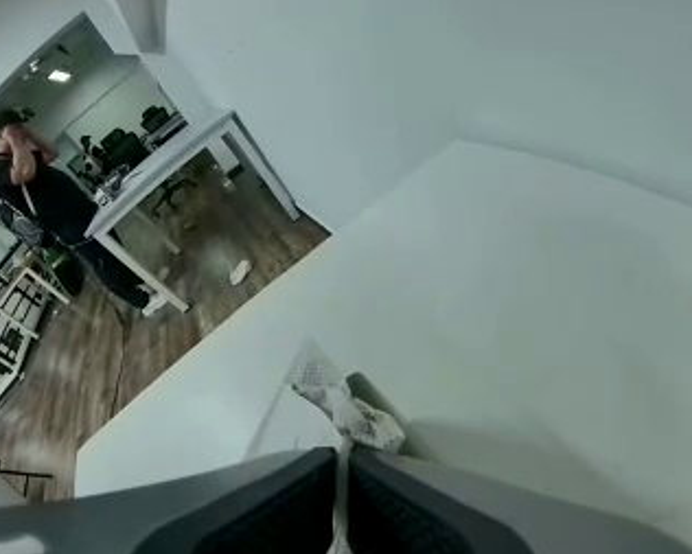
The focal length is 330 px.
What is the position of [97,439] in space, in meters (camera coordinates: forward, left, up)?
(0.311, 0.291, -0.186)

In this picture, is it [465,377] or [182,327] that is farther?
[182,327]

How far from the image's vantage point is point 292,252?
185.5cm

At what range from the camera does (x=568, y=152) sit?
0.263m

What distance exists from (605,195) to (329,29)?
1.445ft

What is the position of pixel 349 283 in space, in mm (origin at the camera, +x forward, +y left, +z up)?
(293, -3, -6)

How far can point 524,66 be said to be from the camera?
242 mm

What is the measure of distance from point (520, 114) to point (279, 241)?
5.900ft

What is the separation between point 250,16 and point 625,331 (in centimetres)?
84.4

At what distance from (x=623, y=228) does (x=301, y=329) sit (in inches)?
10.58

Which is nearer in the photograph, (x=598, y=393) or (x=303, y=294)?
(x=598, y=393)

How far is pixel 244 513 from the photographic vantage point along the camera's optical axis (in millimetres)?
64

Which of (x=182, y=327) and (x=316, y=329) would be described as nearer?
(x=316, y=329)

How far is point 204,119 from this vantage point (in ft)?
5.571

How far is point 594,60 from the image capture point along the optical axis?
18.6cm

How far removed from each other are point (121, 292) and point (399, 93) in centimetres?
221.5

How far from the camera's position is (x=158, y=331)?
2.013m

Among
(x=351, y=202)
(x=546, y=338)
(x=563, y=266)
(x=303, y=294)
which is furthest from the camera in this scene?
(x=351, y=202)

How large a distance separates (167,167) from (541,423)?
5.752ft

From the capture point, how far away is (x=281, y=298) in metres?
0.321

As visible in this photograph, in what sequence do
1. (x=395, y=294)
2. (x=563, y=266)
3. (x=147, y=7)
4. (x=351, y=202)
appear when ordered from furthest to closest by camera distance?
(x=147, y=7)
(x=351, y=202)
(x=395, y=294)
(x=563, y=266)

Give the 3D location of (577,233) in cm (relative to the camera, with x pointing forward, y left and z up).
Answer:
(21.8, -17.3, 3.4)

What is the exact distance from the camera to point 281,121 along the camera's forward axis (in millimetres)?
1000
